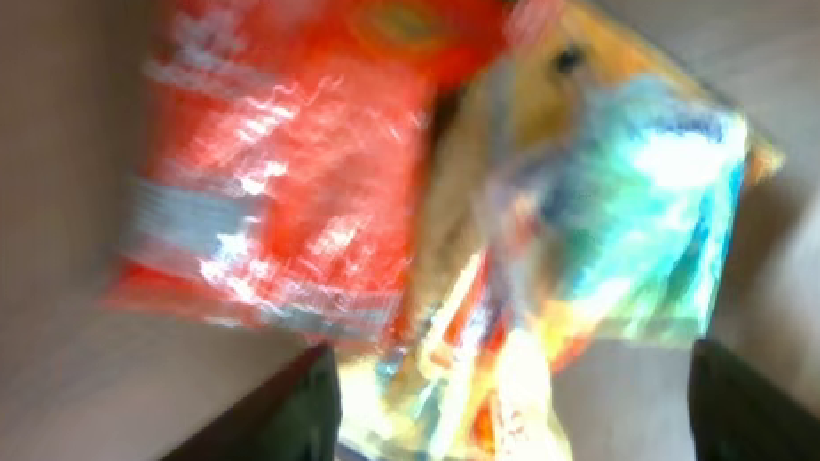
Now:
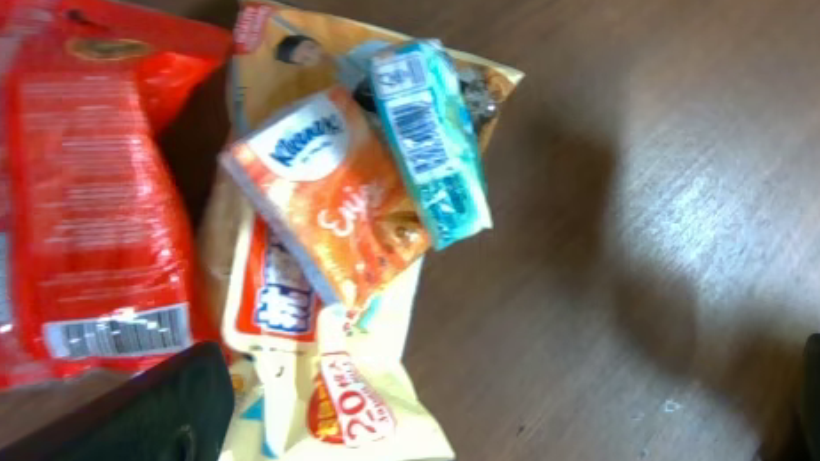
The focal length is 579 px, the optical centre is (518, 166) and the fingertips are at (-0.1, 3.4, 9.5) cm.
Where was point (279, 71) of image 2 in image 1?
[545, 94]
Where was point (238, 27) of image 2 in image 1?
[517, 11]
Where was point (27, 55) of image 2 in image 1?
[324, 11]
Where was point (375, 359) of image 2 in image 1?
[529, 395]
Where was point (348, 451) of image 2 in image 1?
[494, 459]
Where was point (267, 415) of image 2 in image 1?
[438, 417]
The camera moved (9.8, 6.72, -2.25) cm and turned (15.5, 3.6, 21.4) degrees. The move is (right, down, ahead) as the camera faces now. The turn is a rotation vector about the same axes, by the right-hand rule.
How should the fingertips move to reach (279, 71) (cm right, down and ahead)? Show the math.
In image 1: (545, 94)
Lens distortion: small
With the camera's turn undone = (545, 94) rotated by (-15.5, -3.6, -21.4) degrees = (510, 250)
Shift in x = 510 − 279 = 231 px
Pixels from centre = 510 − 518 = -8 px
Depth = (focal length × move right − pixels from centre × move ahead) / shift = (579 × 9.8 − (-8) × (-2.25)) / 231 = (5674.2 − 18) / 231 = 5656.2 / 231 = 24.5 cm
Right of the camera = (x − centre x) × depth / focal length = (279 − 518) × 24.5 / 579 = -10.1 cm
Down from the camera = (y − centre y) × depth / focal length = (71 − 166) × 24.5 / 579 = -4.0 cm
Offset = (right, down, depth) − fingertips = (-10.1, -4.0, 24.5) − (-0.1, 3.4, 9.5) = (-10.0, -7.4, 15.0) cm
If I closed now, would that point be between the fingertips? no
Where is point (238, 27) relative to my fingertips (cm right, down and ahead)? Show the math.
In image 1: (517, 11)
Lens distortion: small
With the camera's turn undone = (517, 11) rotated by (-15.5, -3.6, -21.4) degrees = (455, 185)
Shift in x = 455 − 238 = 217 px
Pixels from centre = 455 − 518 = -63 px
Depth = (focal length × move right − pixels from centre × move ahead) / shift = (579 × 9.8 − (-63) × (-2.25)) / 217 = (5674.2 − 141.75) / 217 = 5532.45 / 217 = 25.5 cm
Right of the camera = (x − centre x) × depth / focal length = (238 − 518) × 25.5 / 579 = -12.3 cm
Down from the camera = (y − centre y) × depth / focal length = (27 − 166) × 25.5 / 579 = -6.1 cm
Offset = (right, down, depth) − fingertips = (-12.3, -6.1, 25.5) − (-0.1, 3.4, 9.5) = (-12.2, -9.5, 16.0) cm
If I closed now, would that point be between the fingertips? no
